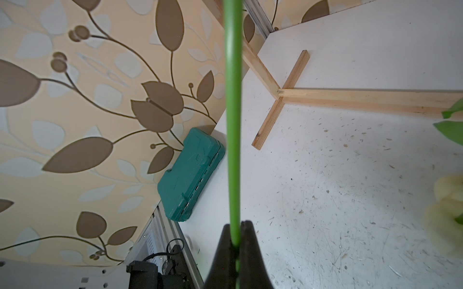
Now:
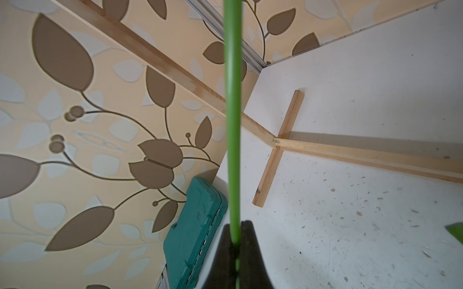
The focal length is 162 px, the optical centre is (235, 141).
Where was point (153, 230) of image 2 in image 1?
[149, 172]
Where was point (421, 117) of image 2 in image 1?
[407, 72]
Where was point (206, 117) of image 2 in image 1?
[210, 71]
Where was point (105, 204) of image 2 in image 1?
[104, 136]
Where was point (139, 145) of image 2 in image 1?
[142, 84]
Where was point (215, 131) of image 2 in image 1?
[216, 88]
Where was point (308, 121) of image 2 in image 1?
[311, 78]
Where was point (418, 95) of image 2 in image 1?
[407, 55]
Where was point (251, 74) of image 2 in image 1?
[258, 38]
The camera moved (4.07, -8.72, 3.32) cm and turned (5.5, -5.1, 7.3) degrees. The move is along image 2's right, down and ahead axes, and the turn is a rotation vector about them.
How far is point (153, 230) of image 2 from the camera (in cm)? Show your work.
In image 1: (149, 172)
Lens distortion: small, but non-square pixels can throw off triangulation
Depth by eye ≈ 53.6 cm
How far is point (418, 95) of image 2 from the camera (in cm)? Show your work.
In image 1: (407, 55)
Lens distortion: small, but non-square pixels can throw off triangulation
Depth by eye ≈ 22.6 cm
